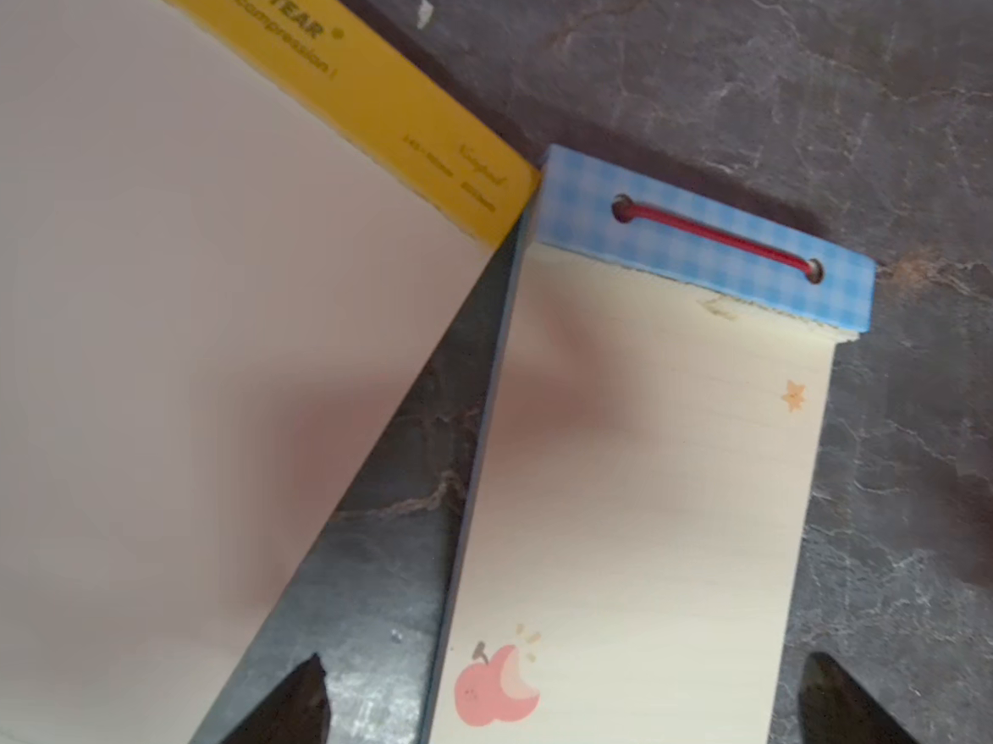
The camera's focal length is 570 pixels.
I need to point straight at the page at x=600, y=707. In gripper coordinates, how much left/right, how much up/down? 0.9 cm to the right; 4.5 cm down
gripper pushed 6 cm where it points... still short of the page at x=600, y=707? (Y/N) N
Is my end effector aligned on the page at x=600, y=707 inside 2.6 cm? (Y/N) N
